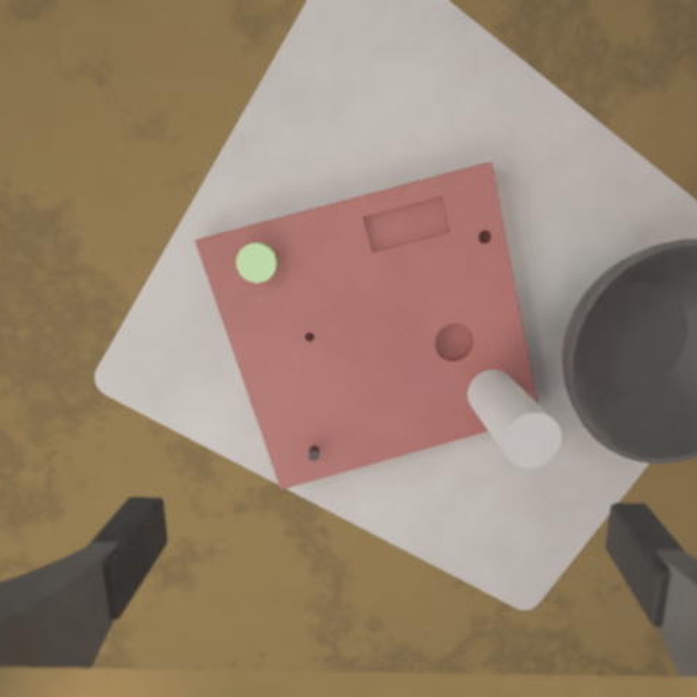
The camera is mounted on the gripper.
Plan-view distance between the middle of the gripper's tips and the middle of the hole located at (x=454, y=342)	6 centimetres
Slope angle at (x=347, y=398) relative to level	0 degrees
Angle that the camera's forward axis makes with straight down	15 degrees
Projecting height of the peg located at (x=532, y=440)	6 centimetres
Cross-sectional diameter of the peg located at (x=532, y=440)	3 centimetres
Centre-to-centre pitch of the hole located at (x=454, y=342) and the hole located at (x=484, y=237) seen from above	6 centimetres
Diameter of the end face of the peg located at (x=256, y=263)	2 centimetres
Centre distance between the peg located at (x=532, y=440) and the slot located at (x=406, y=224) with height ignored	10 centimetres
